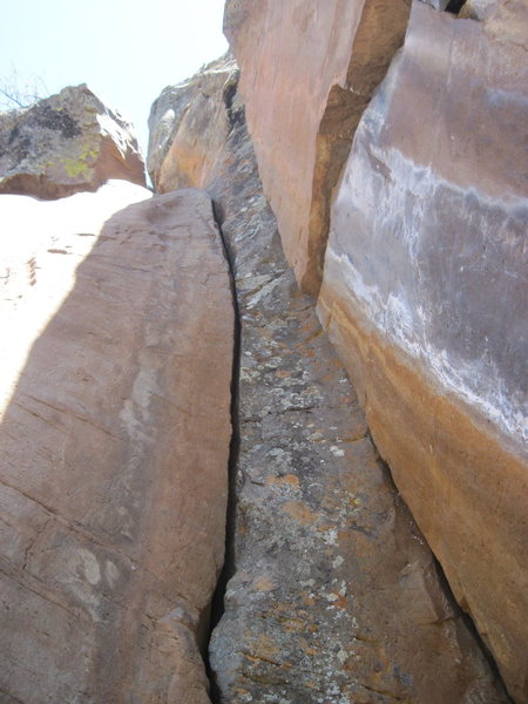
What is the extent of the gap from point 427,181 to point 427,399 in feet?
2.60

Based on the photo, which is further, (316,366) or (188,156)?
(188,156)

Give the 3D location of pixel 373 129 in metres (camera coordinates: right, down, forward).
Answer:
(0.50, -1.01, 3.11)

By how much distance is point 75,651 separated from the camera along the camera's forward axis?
83.9 inches

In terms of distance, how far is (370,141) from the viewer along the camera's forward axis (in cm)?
313

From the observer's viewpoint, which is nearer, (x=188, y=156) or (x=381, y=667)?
(x=381, y=667)

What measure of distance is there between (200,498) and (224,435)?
38cm

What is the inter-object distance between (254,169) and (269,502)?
11.2ft

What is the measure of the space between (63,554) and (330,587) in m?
0.96

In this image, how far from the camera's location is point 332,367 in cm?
340

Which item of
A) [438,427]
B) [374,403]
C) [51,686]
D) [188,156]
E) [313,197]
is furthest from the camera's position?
[188,156]

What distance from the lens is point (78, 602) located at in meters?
2.26

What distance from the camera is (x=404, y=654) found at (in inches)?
92.0

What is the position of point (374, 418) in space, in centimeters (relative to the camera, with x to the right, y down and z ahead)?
(48, 29, 296)

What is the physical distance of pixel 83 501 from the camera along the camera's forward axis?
2557 millimetres

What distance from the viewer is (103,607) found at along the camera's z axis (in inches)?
89.9

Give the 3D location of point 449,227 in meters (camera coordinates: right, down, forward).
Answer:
(0.63, -0.42, 2.29)

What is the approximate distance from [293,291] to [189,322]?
0.66 m

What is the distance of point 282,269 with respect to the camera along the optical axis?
13.7 feet

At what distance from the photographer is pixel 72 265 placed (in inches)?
156

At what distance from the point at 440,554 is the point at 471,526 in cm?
30

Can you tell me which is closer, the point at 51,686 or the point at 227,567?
the point at 51,686

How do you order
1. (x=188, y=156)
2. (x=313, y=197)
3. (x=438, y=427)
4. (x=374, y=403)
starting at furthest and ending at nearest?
1. (x=188, y=156)
2. (x=313, y=197)
3. (x=374, y=403)
4. (x=438, y=427)
